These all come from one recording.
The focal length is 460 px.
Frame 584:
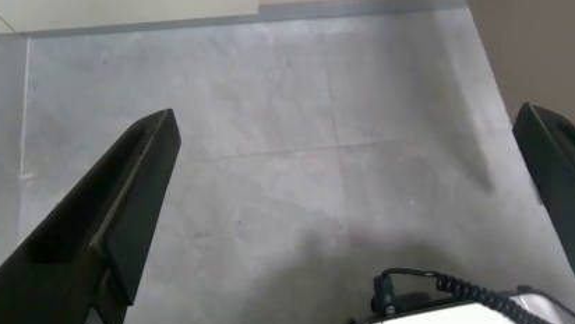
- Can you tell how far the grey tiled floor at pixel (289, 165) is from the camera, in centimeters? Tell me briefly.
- Roughly 81.3 cm.
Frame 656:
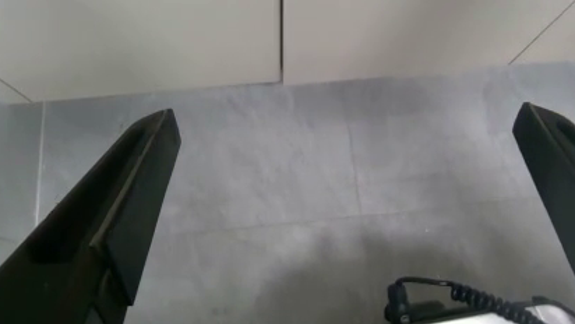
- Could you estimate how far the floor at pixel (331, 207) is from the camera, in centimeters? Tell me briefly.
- 79.6 cm.
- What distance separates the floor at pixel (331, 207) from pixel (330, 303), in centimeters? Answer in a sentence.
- It comes to 16.1 cm.
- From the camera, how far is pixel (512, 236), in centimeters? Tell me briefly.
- Looks like 80.5 cm.
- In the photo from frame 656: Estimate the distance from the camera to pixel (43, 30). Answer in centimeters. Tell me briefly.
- Around 52.7 cm.
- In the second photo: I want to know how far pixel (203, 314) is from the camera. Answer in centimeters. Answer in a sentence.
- The depth is 75.3 cm.
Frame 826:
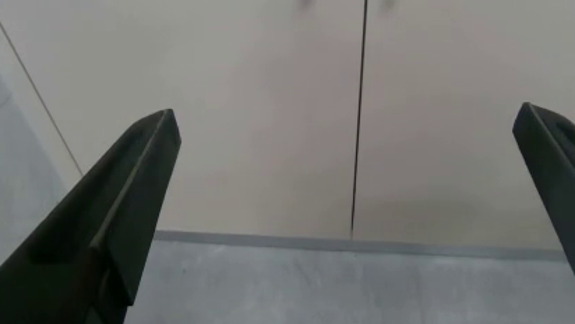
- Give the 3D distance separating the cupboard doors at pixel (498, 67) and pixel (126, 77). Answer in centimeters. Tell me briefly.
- approx 40.9 cm
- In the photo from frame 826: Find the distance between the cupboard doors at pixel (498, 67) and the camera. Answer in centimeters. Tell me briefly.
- Roughly 46.2 cm from the viewpoint.
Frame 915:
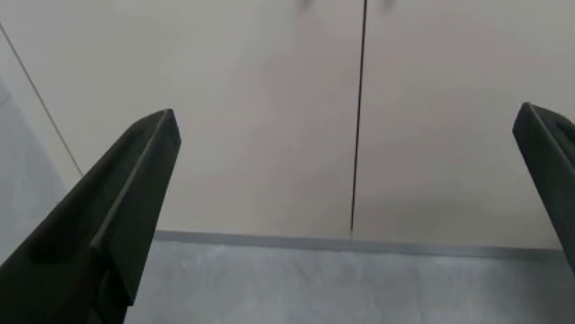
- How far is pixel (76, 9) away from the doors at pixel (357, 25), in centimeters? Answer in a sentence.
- They're about 28.5 cm apart.
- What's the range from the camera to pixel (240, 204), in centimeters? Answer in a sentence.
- It's 66.6 cm away.
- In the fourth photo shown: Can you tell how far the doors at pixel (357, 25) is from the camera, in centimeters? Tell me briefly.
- Maybe 44.5 cm.
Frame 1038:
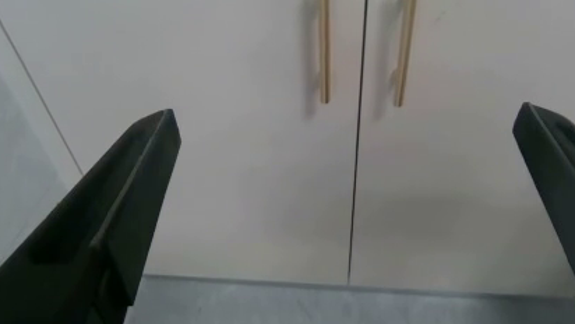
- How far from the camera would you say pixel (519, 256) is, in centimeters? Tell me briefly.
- 70.3 cm.
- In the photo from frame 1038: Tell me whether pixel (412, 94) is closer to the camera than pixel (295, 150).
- Yes.
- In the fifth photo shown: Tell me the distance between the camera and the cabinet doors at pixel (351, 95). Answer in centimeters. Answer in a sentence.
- It's about 50.6 cm away.
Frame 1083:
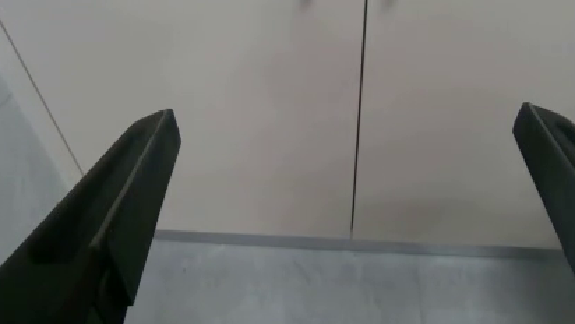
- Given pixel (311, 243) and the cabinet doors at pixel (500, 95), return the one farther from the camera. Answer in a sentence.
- Pixel (311, 243) is more distant.
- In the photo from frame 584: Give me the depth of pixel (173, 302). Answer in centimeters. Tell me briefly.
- Around 75.4 cm.
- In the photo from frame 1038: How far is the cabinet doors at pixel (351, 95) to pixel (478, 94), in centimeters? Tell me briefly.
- About 14.1 cm apart.
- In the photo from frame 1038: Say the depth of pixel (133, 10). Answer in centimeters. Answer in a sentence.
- That's 45.2 cm.
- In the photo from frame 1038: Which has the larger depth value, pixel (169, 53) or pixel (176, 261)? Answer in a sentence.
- I think pixel (176, 261).
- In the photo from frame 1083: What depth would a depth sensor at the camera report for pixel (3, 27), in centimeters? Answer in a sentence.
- The depth is 48.7 cm.
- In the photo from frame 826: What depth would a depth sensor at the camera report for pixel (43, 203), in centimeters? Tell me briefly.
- Approximately 63.5 cm.
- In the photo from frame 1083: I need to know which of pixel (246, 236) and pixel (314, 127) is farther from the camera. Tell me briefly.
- Pixel (246, 236).
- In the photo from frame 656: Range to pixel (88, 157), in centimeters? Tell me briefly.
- Maybe 80.2 cm.
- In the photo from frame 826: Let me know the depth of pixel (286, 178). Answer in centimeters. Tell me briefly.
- Close to 61.6 cm.
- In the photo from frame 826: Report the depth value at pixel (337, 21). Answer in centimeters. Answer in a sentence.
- I'd estimate 44.4 cm.
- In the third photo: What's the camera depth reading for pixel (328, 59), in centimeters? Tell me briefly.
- Maybe 47.6 cm.
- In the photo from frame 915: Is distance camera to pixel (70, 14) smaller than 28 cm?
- No.
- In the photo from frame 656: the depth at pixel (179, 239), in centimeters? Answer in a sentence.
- I'd estimate 77.7 cm.
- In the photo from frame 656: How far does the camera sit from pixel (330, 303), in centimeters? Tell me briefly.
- Somewhere near 76.2 cm.
